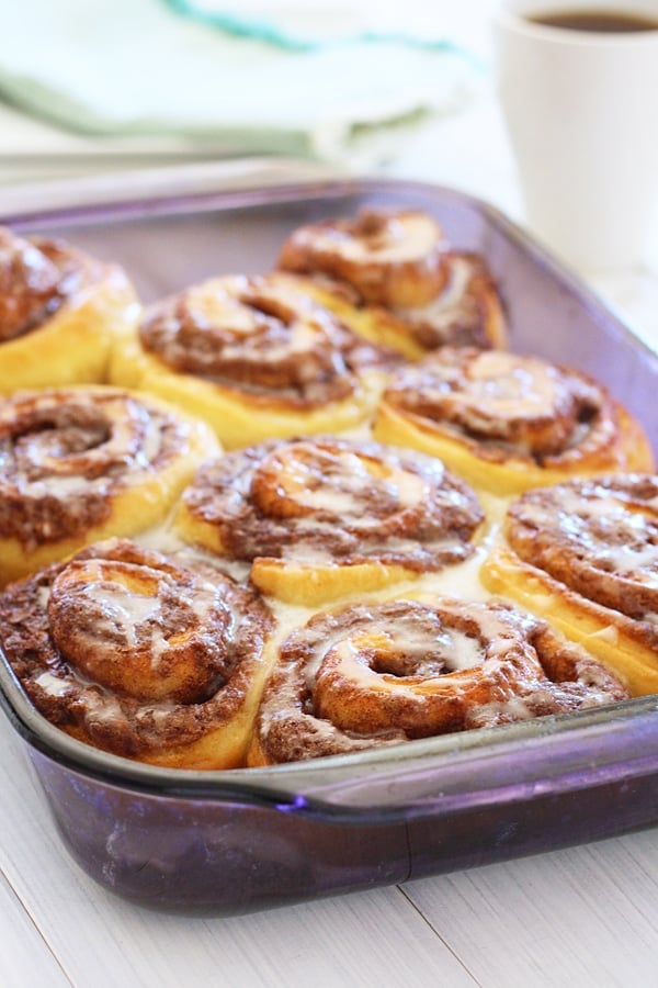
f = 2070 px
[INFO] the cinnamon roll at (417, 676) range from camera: 48 centimeters.
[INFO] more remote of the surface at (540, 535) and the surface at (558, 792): The surface at (540, 535).
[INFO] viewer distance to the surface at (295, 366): 61 centimeters.
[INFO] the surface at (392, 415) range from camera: 59 centimeters.
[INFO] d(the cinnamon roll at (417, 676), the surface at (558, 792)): 5 centimeters.
